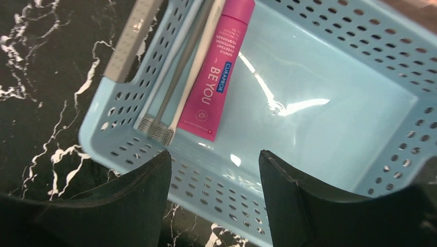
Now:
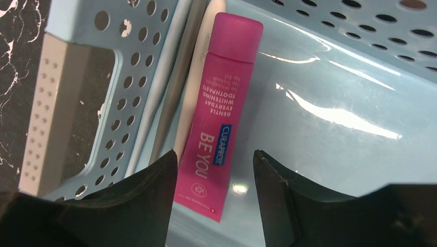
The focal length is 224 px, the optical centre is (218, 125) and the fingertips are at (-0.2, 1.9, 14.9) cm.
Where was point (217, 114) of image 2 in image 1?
[224, 53]
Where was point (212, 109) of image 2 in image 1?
[221, 50]
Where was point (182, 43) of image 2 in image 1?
[201, 11]
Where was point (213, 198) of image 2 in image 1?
[211, 121]
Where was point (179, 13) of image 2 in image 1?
out of view
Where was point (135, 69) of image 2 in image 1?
[173, 19]
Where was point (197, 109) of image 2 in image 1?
[209, 52]
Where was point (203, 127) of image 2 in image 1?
[213, 63]
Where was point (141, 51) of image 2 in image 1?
[179, 8]
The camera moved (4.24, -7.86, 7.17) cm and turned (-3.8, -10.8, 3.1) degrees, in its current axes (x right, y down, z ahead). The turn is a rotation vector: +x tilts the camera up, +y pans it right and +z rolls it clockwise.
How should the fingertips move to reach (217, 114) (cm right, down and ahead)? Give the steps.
Same point in image 1: (224, 53)
Lens distortion: small
With the camera's turn undone = (224, 53) rotated by (3.8, 10.8, -3.1) degrees = (263, 33)
Parallax in y = 33 − 114 = -81 px
Pixels from centre = 33 − 125 = -92 px
Depth = (focal length × move down − pixels from centre × move ahead) / parallax = (224 × (-7.86) − (-92) × 7.17) / (-81) = (-1760.64 − (-659.64)) / (-81) = -1101 / (-81) = 13.6 cm
Right of the camera = (x − centre x) × depth / focal length = (217 − 218) × 13.6 / 224 = -0.1 cm
Down from the camera = (y − centre y) × depth / focal length = (114 − 125) × 13.6 / 224 = -0.7 cm
From the fingertips = (right, down, depth) − fingertips = (-0.1, -0.7, 13.6) − (-0.2, 1.9, 14.9) = (0.1, -2.6, -1.3) cm
If I closed now, would that point be between the fingertips? no
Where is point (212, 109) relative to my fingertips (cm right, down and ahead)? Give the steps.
Same point in image 1: (221, 50)
Lens distortion: small
With the camera's turn undone = (221, 50) rotated by (3.8, 10.8, -3.1) degrees = (260, 30)
Parallax in y = 30 − 109 = -79 px
Pixels from centre = 30 − 125 = -95 px
Depth = (focal length × move down − pixels from centre × move ahead) / parallax = (224 × (-7.86) − (-95) × 7.17) / (-79) = (-1760.64 − (-681.15)) / (-79) = -1079.49 / (-79) = 13.7 cm
Right of the camera = (x − centre x) × depth / focal length = (212 − 218) × 13.7 / 224 = -0.4 cm
Down from the camera = (y − centre y) × depth / focal length = (109 − 125) × 13.7 / 224 = -1.0 cm
From the fingertips = (right, down, depth) − fingertips = (-0.4, -1.0, 13.7) − (-0.2, 1.9, 14.9) = (-0.2, -2.9, -1.2) cm
If I closed now, would that point be between the fingertips? no
